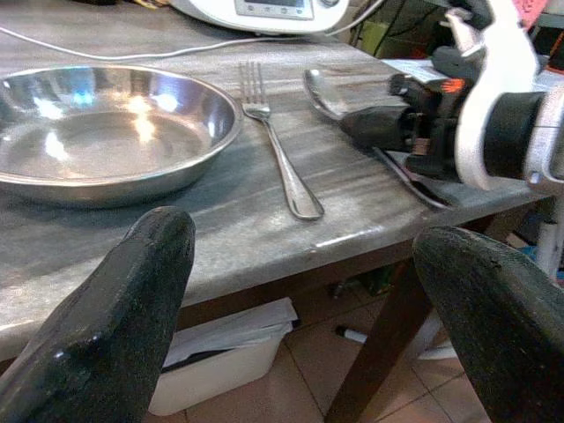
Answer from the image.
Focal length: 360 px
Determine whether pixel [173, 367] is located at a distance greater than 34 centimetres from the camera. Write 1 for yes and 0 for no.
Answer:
1
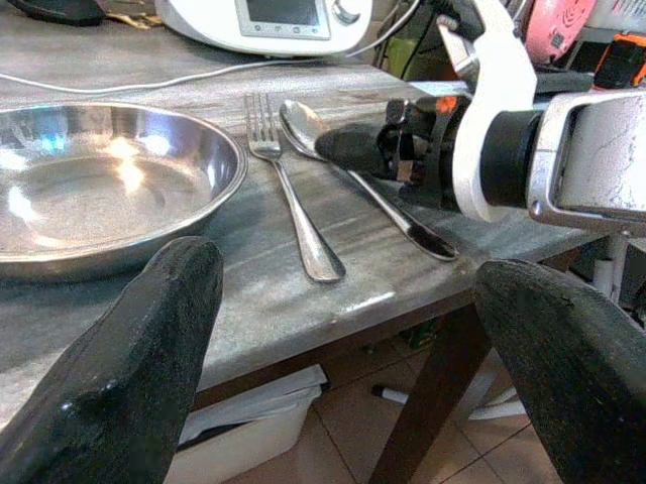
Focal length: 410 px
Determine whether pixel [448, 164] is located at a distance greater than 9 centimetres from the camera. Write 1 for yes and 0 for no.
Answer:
1
